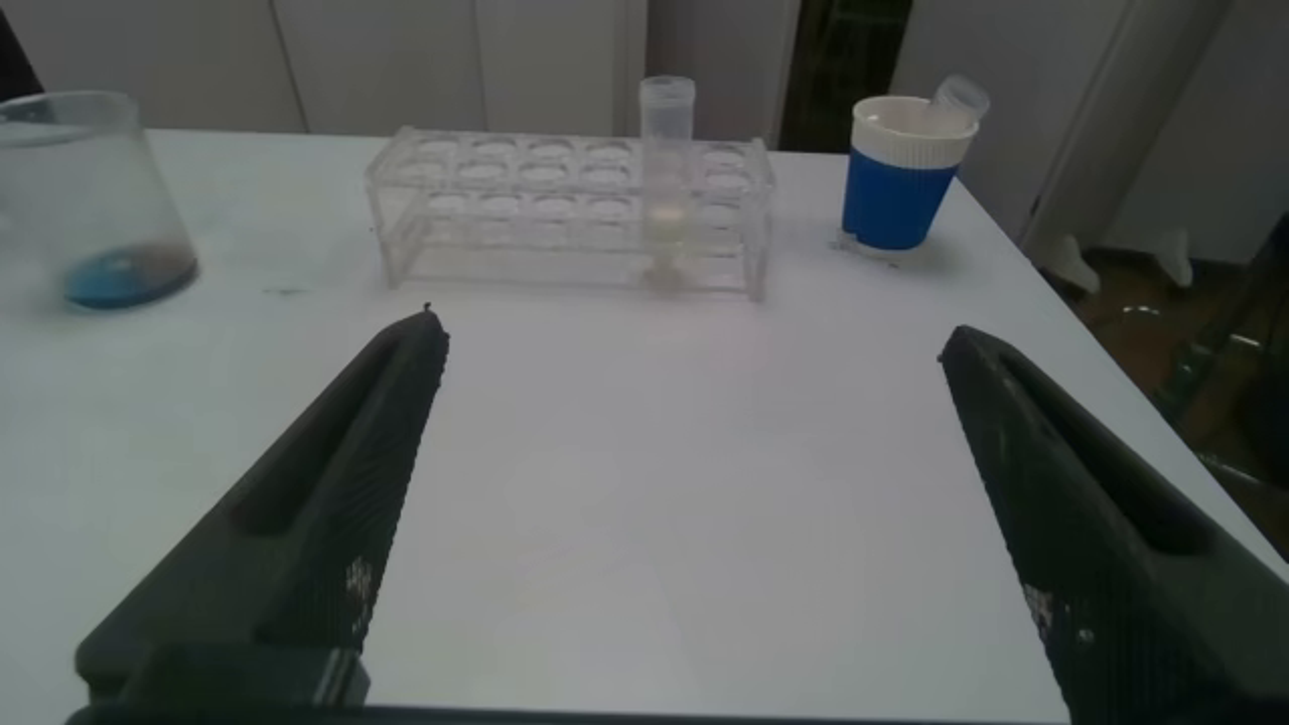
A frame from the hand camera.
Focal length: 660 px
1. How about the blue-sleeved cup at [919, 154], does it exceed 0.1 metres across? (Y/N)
N
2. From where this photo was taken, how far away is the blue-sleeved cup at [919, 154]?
40.0 centimetres
